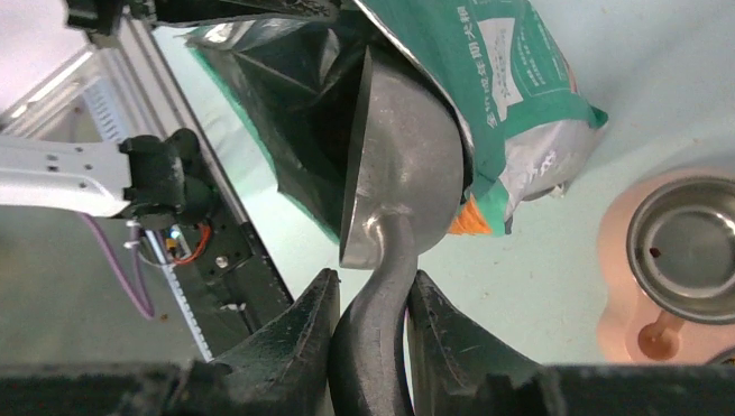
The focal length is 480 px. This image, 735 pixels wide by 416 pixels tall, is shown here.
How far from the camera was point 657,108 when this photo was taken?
0.496 metres

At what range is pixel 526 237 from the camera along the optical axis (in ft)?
1.678

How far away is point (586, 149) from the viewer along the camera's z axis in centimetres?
45.0

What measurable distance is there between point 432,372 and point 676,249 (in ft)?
1.566

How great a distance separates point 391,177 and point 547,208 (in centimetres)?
39.7

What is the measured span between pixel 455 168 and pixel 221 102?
1.767ft

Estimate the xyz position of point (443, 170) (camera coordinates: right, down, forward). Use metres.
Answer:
(0.026, -0.013, 0.166)

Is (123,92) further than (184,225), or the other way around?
(123,92)

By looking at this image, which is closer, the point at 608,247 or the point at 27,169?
the point at 27,169

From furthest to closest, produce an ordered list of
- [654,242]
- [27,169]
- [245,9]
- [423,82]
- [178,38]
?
[178,38] > [654,242] > [27,169] > [245,9] > [423,82]

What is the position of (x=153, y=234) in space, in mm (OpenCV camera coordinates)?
(-280, 35, 634)

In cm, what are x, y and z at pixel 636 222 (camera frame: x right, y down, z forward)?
(24.9, 1.3, 43.9)

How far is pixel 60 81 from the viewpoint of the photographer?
0.720 m

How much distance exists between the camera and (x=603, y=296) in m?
0.483

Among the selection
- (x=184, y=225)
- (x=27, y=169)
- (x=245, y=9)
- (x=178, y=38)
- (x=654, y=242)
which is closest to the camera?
(x=245, y=9)

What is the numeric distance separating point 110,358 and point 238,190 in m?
0.277

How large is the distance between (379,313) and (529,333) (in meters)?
0.431

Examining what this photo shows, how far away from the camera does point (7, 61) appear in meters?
0.679

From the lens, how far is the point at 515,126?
273 millimetres

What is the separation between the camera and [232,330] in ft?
1.906

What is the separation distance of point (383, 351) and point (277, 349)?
27 mm

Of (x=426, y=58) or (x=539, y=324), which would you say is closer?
(x=426, y=58)

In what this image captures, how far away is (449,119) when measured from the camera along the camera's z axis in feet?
0.561
